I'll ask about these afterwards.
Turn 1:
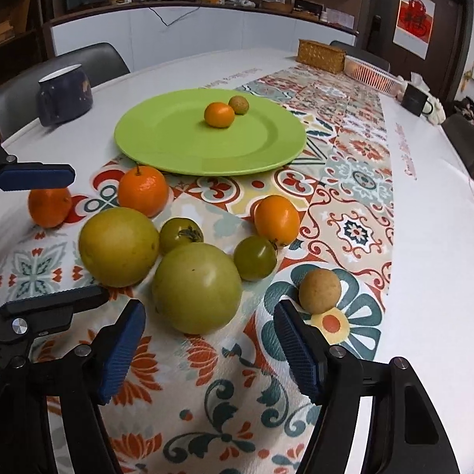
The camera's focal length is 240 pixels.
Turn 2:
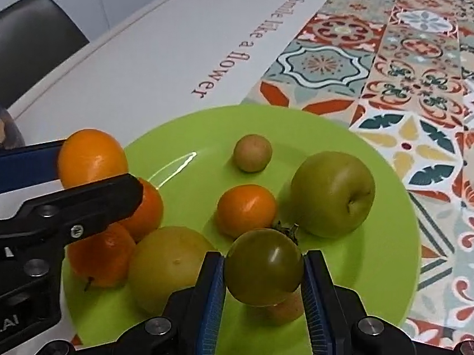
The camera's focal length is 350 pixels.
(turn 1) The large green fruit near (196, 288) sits 0.11 m from the camera.
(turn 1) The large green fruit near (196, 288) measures 0.05 m across.
